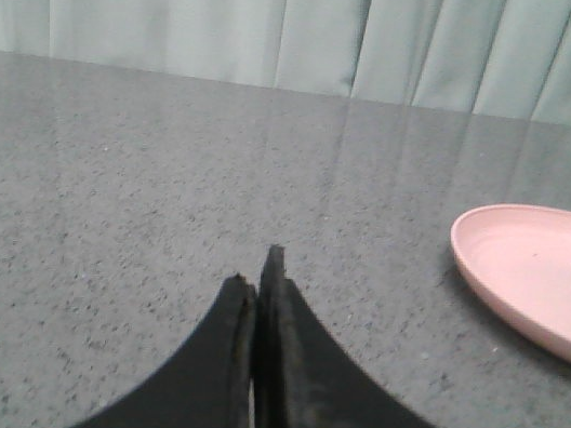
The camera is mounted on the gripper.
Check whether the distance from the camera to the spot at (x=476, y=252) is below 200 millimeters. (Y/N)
N
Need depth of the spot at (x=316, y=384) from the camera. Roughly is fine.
76 millimeters
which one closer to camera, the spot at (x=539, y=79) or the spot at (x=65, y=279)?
The spot at (x=65, y=279)
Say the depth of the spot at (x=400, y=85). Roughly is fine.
797 millimeters
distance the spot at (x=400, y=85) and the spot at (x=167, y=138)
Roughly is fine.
416 millimeters
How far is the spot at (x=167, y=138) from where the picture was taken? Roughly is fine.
523 millimeters
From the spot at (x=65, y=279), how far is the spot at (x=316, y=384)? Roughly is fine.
256 millimeters
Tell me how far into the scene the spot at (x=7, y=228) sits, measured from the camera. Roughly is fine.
335 millimeters
